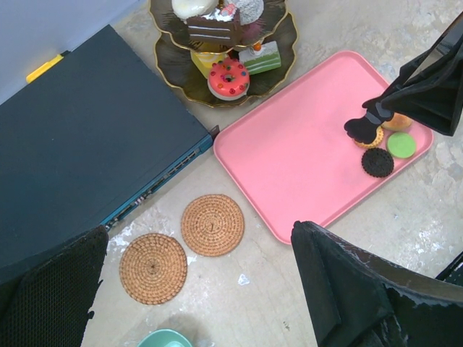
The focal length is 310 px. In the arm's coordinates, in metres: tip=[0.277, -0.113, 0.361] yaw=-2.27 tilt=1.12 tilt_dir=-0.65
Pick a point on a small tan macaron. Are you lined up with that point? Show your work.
Small tan macaron: pixel (400, 123)
Spot straight below the gripper: (237, 256)
Error right in the picture ≈ 0.256 m
Error up in the picture ≈ 0.199 m
Picture right, in the arm's axes = (cos(yaw), sin(yaw)) = (cos(-2.27), sin(-2.27)) = (-0.644, -0.765)
Picture up, in the arm's axes = (-sin(yaw), cos(yaw)) = (0.765, -0.644)
Move = error right × picture right + error up × picture up = 0.256 × (-0.644, -0.765) + 0.199 × (0.765, -0.644) = (-0.013, -0.324) m
Goal = tip + move = (0.277, -0.113) + (-0.013, -0.324) = (0.264, -0.437) m
Length of the move = √((-0.013)² + (-0.324)²) = 0.324 m
Lined up (within 0.02 m)? 0.324 ≥ 0.02, so no
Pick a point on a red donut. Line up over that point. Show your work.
Red donut: pixel (228, 77)
Spot straight below the gripper: (237, 256)
Error right in the picture ≈ -0.009 m
Error up in the picture ≈ 0.278 m
Picture right, in the arm's axes = (cos(yaw), sin(yaw)) = (cos(-2.27), sin(-2.27)) = (-0.644, -0.765)
Picture up, in the arm's axes = (-sin(yaw), cos(yaw)) = (0.765, -0.644)
Move = error right × picture right + error up × picture up = -0.009 × (-0.644, -0.765) + 0.278 × (0.765, -0.644) = (0.218, -0.172) m
Goal = tip + move = (0.277, -0.113) + (0.218, -0.172) = (0.495, -0.285) m
Length of the move = √(0.218² + (-0.172)²) = 0.278 m
Lined up already (within 0.02 m)? 0.278 ≥ 0.02, so no
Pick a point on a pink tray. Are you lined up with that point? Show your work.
Pink tray: pixel (287, 152)
Spot straight below the gripper: (237, 256)
Error right in the picture ≈ 0.085 m
Error up in the picture ≈ 0.165 m
Picture right, in the arm's axes = (cos(yaw), sin(yaw)) = (cos(-2.27), sin(-2.27)) = (-0.644, -0.765)
Picture up, in the arm's axes = (-sin(yaw), cos(yaw)) = (0.765, -0.644)
Move = error right × picture right + error up × picture up = 0.085 × (-0.644, -0.765) + 0.165 × (0.765, -0.644) = (0.071, -0.171) m
Goal = tip + move = (0.277, -0.113) + (0.071, -0.171) = (0.348, -0.284) m
Length of the move = √(0.071² + (-0.171)²) = 0.185 m
Lined up (within 0.02 m)? 0.185 ≥ 0.02, so no
